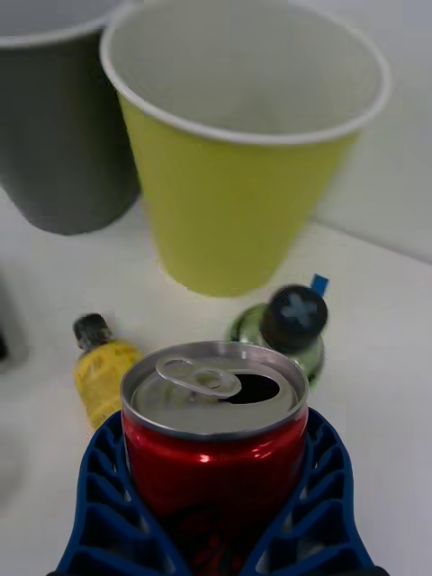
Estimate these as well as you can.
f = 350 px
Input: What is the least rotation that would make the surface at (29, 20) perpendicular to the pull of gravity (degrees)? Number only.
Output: 74
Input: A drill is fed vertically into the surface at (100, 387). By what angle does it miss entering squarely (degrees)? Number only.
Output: 25
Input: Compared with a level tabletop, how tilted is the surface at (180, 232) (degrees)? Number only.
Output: 84
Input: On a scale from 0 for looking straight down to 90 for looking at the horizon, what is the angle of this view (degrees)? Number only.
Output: 31
